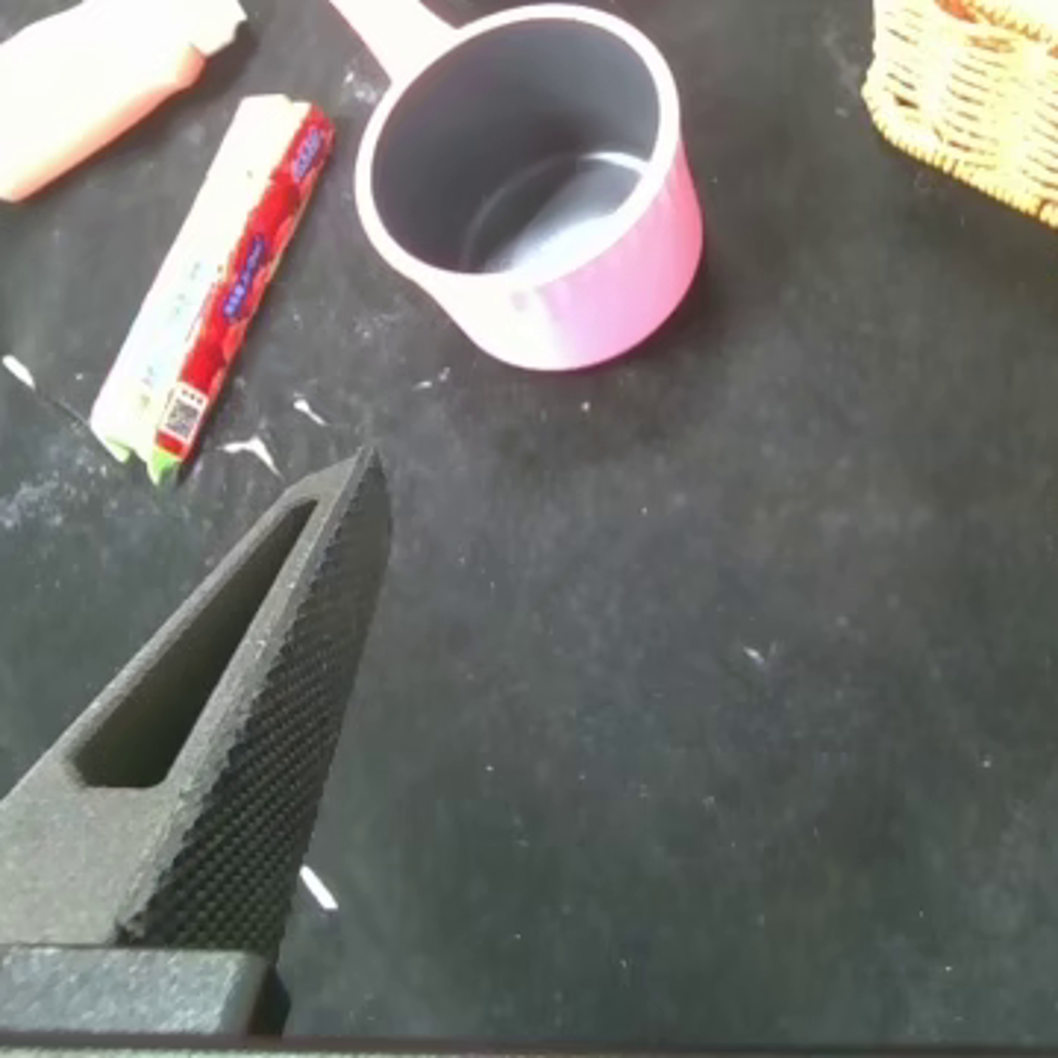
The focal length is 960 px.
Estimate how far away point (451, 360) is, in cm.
29.6
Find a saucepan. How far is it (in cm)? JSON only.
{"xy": [530, 210], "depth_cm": 30.4}
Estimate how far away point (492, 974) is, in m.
0.240
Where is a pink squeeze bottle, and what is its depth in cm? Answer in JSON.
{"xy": [45, 98], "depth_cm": 33.9}
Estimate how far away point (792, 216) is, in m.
0.281
